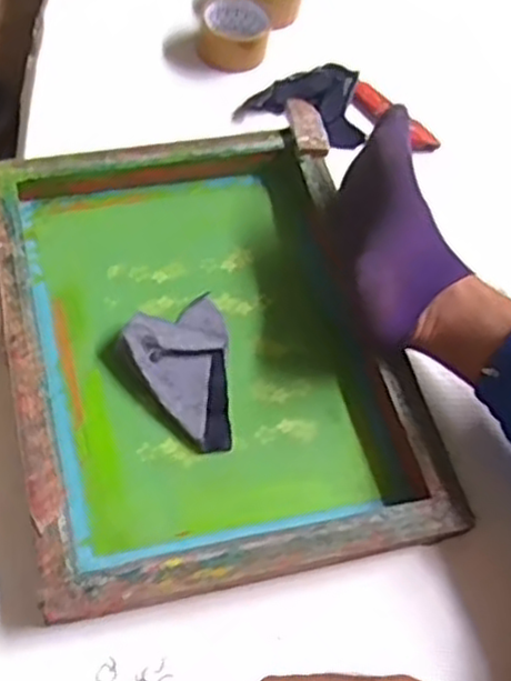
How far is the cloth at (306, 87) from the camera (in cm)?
92.3
